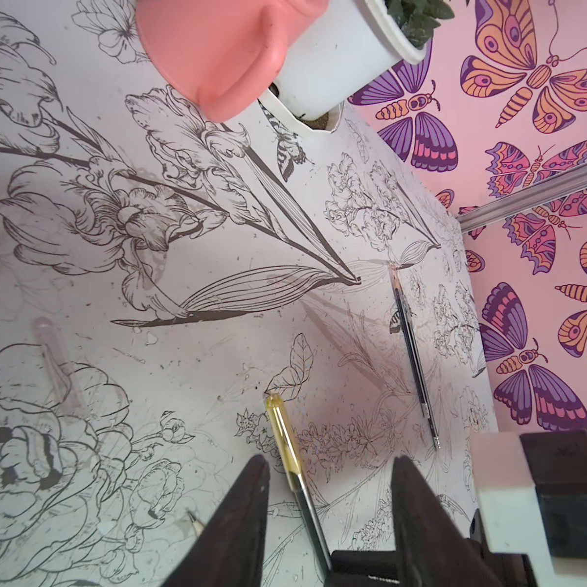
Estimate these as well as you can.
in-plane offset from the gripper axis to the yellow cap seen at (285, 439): Left: 0.037 m, then down: 0.123 m
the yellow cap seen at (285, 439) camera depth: 0.253 m
